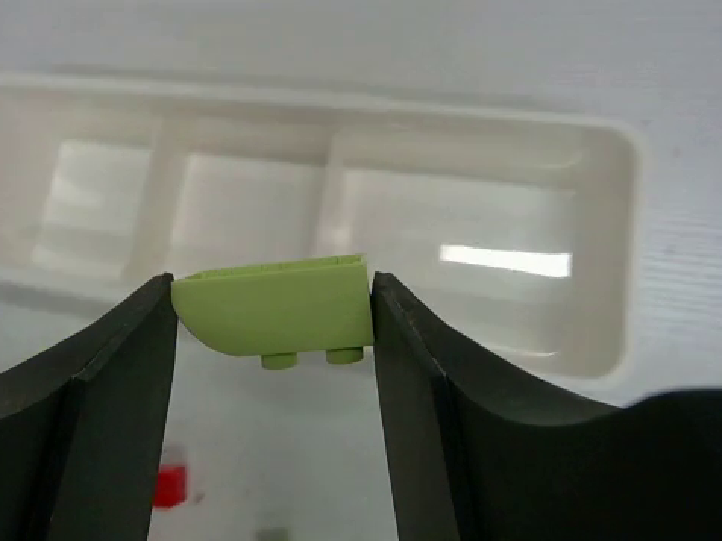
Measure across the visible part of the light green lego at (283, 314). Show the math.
Physical size: about 4.4 cm
Edges: (183, 325), (370, 306)
Size in the image = sqrt((370 - 183)^2 + (325 - 306)^2) = 188 px
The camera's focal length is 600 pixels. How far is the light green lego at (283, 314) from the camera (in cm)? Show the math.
Distance from the camera = focal length * physical size / size in the image = 600 * 4.4 / 188 = 14.0 cm
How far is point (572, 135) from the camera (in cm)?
22.7
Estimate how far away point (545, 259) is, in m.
0.266
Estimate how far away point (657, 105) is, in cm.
27.2
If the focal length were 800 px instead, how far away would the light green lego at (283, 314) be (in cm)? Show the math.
Distance from the camera = focal length * physical size / size in the image = 800 * 4.4 / 188 = 18.7 cm
